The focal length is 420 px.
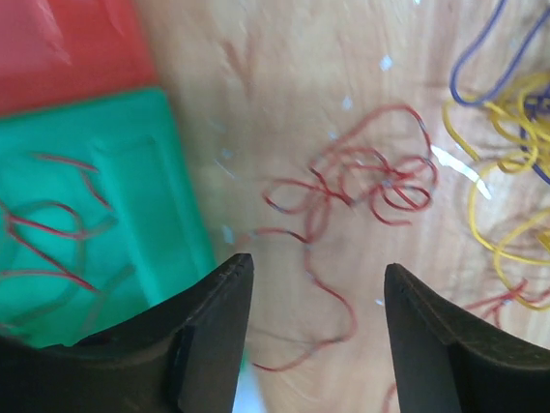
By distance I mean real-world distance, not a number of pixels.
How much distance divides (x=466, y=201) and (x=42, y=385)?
0.17m

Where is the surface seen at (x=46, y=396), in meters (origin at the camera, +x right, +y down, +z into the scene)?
(-0.024, 0.020, 0.046)

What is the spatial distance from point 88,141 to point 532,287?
193mm

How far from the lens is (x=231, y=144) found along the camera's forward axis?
0.18 metres

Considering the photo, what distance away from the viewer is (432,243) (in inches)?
7.16

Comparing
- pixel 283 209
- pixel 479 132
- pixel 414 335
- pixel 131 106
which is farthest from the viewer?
pixel 283 209

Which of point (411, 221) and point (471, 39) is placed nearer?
point (471, 39)

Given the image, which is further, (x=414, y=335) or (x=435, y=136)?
(x=435, y=136)

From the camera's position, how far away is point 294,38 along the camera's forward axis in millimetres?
160

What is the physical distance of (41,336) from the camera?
0.22m

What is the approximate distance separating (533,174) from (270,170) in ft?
0.36

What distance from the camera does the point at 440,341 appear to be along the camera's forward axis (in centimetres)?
7.6

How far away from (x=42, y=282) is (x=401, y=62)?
0.19 m

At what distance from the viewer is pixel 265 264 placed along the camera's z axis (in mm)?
198

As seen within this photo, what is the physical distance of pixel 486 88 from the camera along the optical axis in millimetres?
155

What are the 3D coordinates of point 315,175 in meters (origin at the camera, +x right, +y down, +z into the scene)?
(0.018, -0.013, 0.179)

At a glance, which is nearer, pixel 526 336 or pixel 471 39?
pixel 471 39

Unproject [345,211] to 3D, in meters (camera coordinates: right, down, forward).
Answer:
(0.031, 0.002, 0.182)

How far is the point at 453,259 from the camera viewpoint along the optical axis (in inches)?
7.22

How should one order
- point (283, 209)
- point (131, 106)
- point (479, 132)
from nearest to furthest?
point (131, 106) → point (479, 132) → point (283, 209)

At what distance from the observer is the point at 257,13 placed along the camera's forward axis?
6.23 inches

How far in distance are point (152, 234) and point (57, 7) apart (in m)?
0.07

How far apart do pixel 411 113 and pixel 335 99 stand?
0.03 meters
